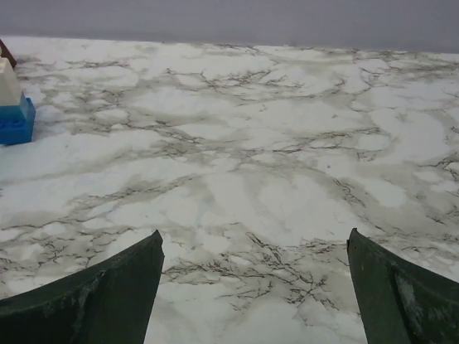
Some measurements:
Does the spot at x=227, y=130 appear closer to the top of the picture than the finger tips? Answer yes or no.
yes
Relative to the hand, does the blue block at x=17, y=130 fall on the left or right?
left
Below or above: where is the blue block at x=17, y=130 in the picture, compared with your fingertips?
above
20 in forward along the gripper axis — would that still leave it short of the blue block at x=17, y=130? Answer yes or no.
no
